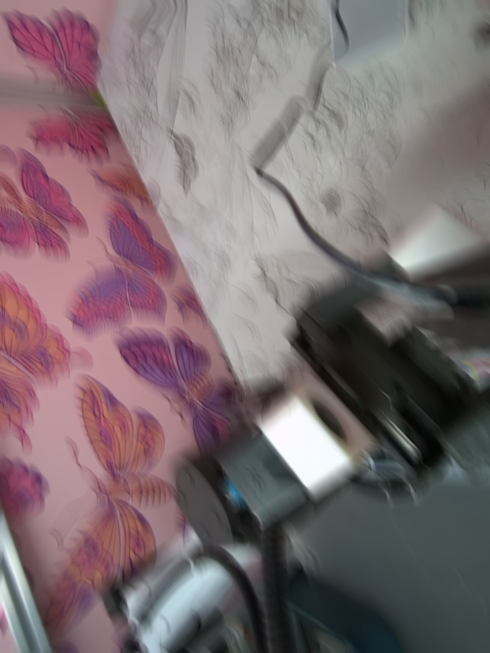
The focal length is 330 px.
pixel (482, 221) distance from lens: 0.295 m
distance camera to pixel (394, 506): 0.457 m
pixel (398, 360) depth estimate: 0.205 m
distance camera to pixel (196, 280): 0.630 m
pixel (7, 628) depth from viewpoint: 0.452 m
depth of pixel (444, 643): 0.469 m
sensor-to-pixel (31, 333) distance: 0.549 m
